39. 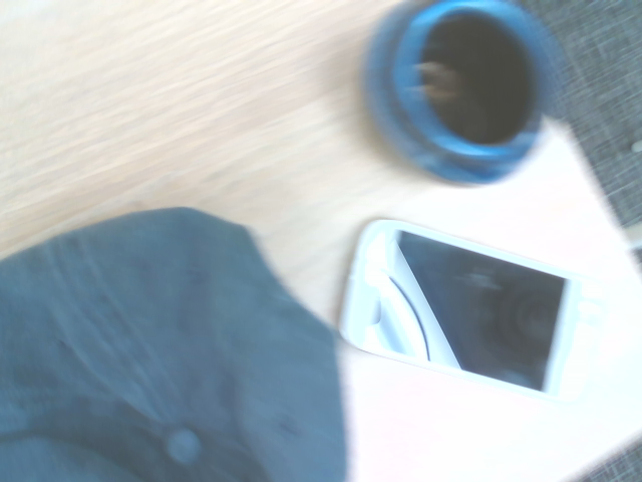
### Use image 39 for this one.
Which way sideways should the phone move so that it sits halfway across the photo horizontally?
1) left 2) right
1

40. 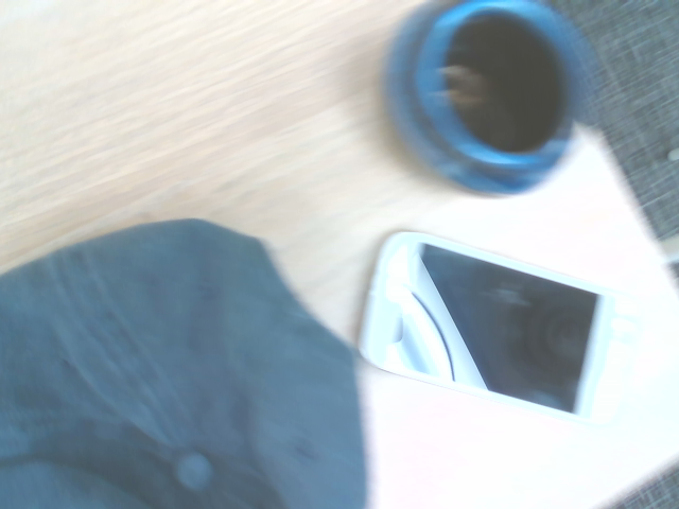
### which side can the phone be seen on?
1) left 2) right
2

